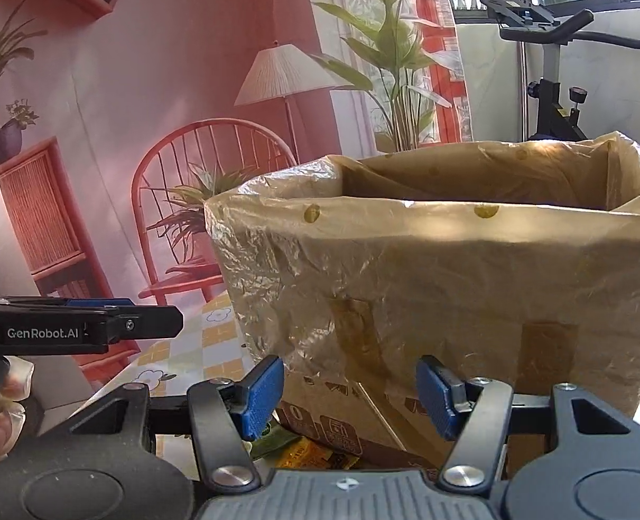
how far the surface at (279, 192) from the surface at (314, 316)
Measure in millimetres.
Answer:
142 millimetres
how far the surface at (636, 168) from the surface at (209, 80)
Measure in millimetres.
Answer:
822 millimetres
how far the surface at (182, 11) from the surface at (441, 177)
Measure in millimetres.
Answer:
725 millimetres
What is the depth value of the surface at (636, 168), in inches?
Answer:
6.9 inches
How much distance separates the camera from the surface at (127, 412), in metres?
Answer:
0.075 metres
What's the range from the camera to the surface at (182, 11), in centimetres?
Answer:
70.8 centimetres
